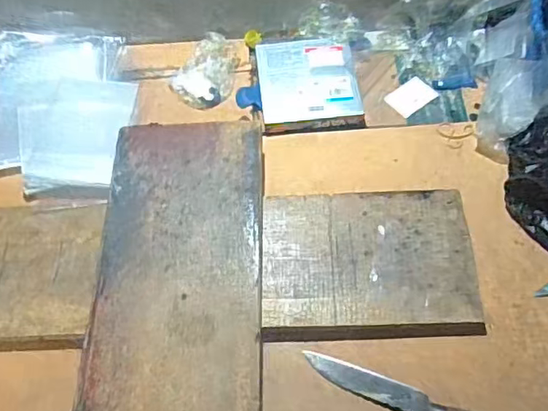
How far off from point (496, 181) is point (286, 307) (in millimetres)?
311

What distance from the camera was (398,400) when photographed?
525 millimetres

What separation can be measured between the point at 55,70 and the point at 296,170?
389mm

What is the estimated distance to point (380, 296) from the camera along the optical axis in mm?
566

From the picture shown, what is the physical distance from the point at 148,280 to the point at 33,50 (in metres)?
0.437

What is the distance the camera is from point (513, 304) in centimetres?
57.9

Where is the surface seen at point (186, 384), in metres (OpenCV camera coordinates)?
(-0.086, 0.177, 0.509)

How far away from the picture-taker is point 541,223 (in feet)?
1.992

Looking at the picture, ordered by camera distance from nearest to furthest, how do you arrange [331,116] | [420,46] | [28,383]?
[28,383], [331,116], [420,46]

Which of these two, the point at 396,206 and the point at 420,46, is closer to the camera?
the point at 396,206

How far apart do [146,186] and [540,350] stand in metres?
0.477

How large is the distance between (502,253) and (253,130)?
334 mm

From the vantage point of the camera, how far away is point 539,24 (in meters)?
0.604

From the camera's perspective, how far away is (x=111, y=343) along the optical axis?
52.8 centimetres

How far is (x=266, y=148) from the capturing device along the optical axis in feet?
2.298

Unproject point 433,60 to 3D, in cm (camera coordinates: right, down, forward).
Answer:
(23.8, -21.6, 76.4)

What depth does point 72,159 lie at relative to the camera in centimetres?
68.5

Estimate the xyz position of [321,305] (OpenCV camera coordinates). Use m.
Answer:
(0.052, 0.110, 0.565)

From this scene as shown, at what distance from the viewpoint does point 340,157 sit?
694 millimetres

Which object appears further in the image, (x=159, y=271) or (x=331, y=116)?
(x=331, y=116)

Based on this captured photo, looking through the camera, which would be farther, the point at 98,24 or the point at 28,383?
the point at 98,24

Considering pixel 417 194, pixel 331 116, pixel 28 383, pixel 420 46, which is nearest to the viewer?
pixel 28 383

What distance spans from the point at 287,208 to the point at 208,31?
34.5 centimetres
